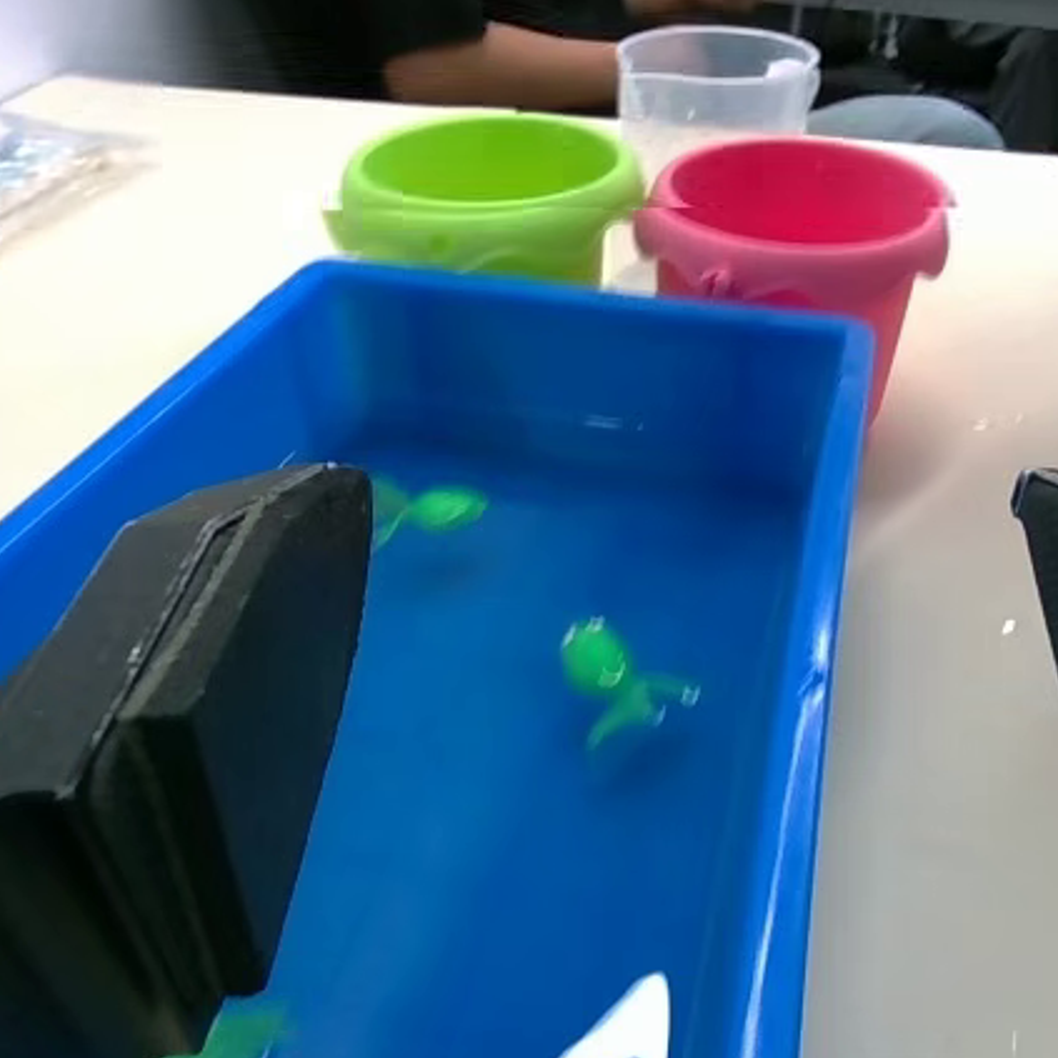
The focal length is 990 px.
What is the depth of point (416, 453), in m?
0.366
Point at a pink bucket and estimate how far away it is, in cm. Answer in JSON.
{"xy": [784, 223], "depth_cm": 42.4}
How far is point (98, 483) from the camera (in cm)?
25.2
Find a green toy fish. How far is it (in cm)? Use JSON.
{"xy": [438, 511], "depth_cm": 33.9}
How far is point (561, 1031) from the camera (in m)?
0.207
